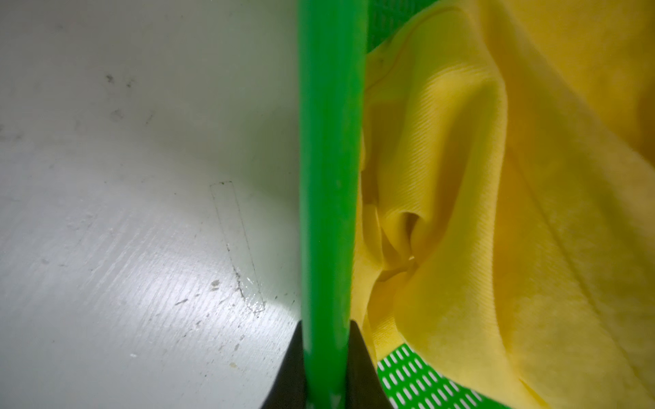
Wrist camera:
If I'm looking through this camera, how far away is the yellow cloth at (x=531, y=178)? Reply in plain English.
About 0.089 m from the camera.

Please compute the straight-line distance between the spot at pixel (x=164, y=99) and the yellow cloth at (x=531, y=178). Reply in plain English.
I'd say 0.163 m.

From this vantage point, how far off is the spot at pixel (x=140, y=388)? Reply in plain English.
Depth: 0.136 m.

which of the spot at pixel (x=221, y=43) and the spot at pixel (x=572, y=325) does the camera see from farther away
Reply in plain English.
the spot at pixel (x=221, y=43)

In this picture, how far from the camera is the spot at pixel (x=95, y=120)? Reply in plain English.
Roughly 0.100 m.

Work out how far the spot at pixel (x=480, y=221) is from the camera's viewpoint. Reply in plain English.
Estimated at 0.080 m.

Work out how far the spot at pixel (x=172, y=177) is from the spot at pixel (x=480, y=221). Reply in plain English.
I'd say 0.140 m.

